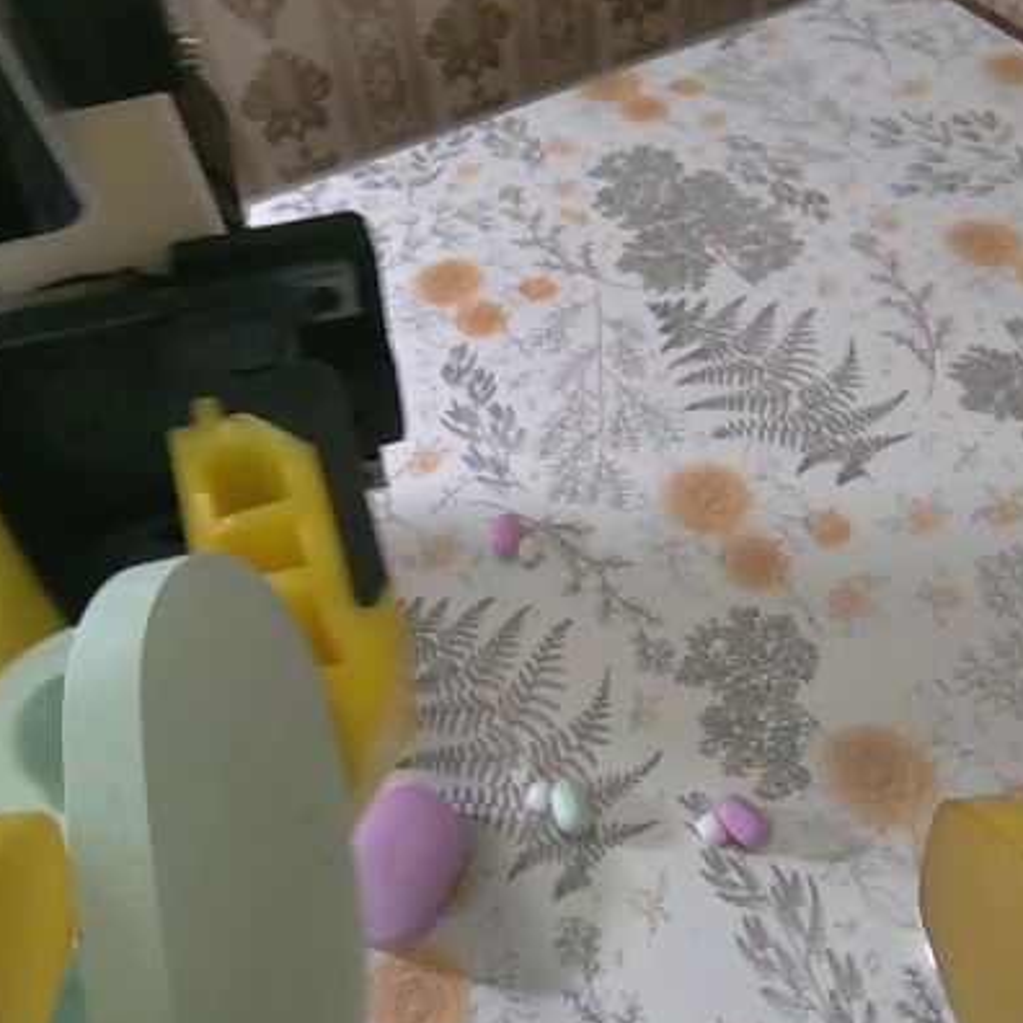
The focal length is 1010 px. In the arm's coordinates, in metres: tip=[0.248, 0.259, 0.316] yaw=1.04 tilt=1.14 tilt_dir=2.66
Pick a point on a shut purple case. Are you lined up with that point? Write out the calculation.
Shut purple case: at (406, 856)
Where the gripper would land if lowered straight down: below the image
Offset right in the image ≈ -0.061 m
Offset up in the image ≈ 0.096 m
Image right, in the arm's axes = (cos(yaw), sin(yaw)) = (cos(1.04), sin(1.04)) = (0.506, 0.862)
Image up, in the arm's axes = (-sin(yaw), cos(yaw)) = (-0.862, 0.506)
Move = offset right · image right + offset up · image up = -0.061 · (0.506, 0.862) + 0.096 · (-0.862, 0.506) = (-0.114, -0.004) m
New position = tip + move = (0.248, 0.259) + (-0.114, -0.004) = (0.134, 0.255) m
Distance to move = √((-0.114)² + (-0.004)²) = 0.114 m
Lined up (within 0.02 m)? 0.114 ≥ 0.02, so no
